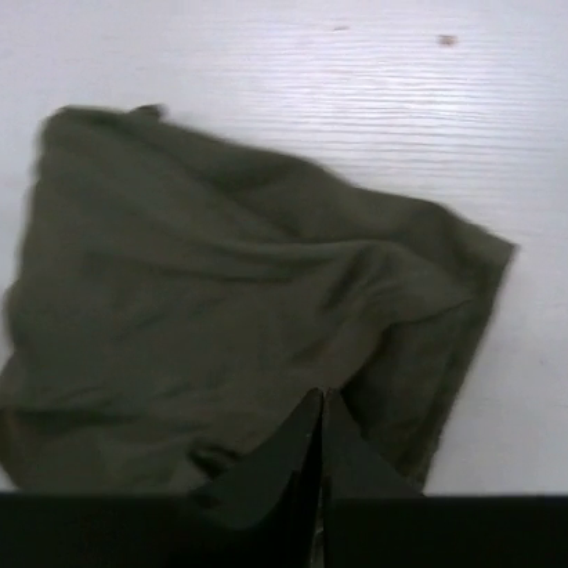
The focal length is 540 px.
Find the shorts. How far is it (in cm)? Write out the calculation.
Position in the image: (221, 304)
Edge pixels: (13, 283), (465, 375)
Size in pixels = √((465 - 13)² + (375 - 283)²) = 461 px
Physical size ≈ 25.5 cm
Distance = focal length × physical size / size in pixels = 540 × 25.5 / 461 = 29.9 cm
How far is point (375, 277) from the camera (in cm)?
27.6
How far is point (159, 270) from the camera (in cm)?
29.2
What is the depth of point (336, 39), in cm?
28.2
